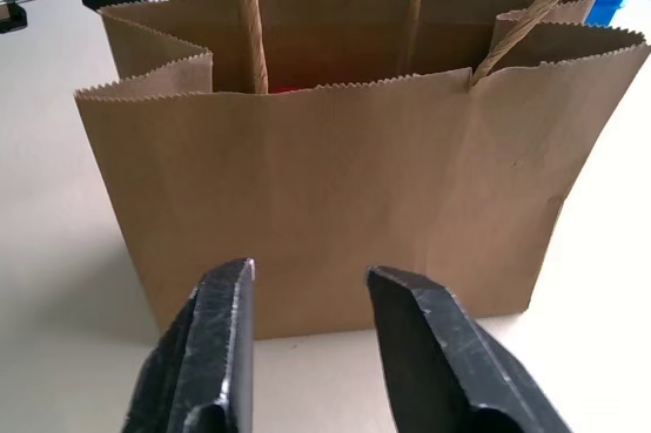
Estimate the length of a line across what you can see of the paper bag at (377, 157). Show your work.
Real size ≈ 19.1 cm
Opposite edges: (103, 176), (594, 143)
Size in the image = √((594 - 103)² + (176 - 143)²) = 492 px
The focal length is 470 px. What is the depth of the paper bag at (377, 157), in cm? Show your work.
Depth = focal length × real size / size in the image = 470 × 19.1 / 492 = 18.2 cm
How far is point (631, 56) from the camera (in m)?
0.162
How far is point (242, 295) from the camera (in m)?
0.077
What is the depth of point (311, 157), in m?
0.172
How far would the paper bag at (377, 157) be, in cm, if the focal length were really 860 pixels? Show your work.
Depth = focal length × real size / size in the image = 860 × 19.1 / 492 = 33.4 cm
